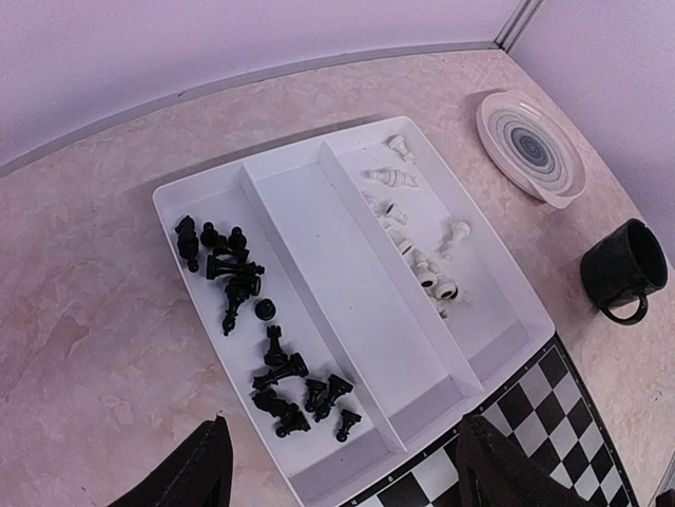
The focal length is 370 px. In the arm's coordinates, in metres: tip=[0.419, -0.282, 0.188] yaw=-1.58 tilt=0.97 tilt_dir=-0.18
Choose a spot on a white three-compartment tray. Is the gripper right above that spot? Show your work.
White three-compartment tray: at (354, 311)
Going straight down, the gripper lands at: (283, 437)
Error right in the picture: about 0.055 m
Error up in the picture: about 0.102 m
Picture right, in the arm's axes = (cos(yaw), sin(yaw)) = (cos(-1.58), sin(-1.58)) = (-0.009, -1.000)
Picture up, in the arm's axes = (-sin(yaw), cos(yaw)) = (1.000, -0.009)
Move = error right * picture right + error up * picture up = 0.055 * (-0.009, -1.000) + 0.102 * (1.000, -0.009) = (0.102, -0.056) m
Target = tip + move = (0.419, -0.282) + (0.102, -0.056) = (0.521, -0.338) m
Distance to move = sqrt(0.102^2 + (-0.056)^2) = 0.116 m
Lined up (within 0.02 m)? 0.116 >= 0.02, so no
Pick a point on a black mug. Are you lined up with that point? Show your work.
Black mug: at (624, 268)
Going straight down, the gripper lands at: (283, 437)
Error right in the picture: about 0.344 m
Error up in the picture: about 0.133 m
Picture right, in the arm's axes = (cos(yaw), sin(yaw)) = (cos(-1.58), sin(-1.58)) = (-0.009, -1.000)
Picture up, in the arm's axes = (-sin(yaw), cos(yaw)) = (1.000, -0.009)
Move = error right * picture right + error up * picture up = 0.344 * (-0.009, -1.000) + 0.133 * (1.000, -0.009) = (0.130, -0.345) m
Target = tip + move = (0.419, -0.282) + (0.130, -0.345) = (0.549, -0.627) m
Distance to move = sqrt(0.130^2 + (-0.345)^2) = 0.369 m
Lined up (within 0.02 m)? 0.369 >= 0.02, so no
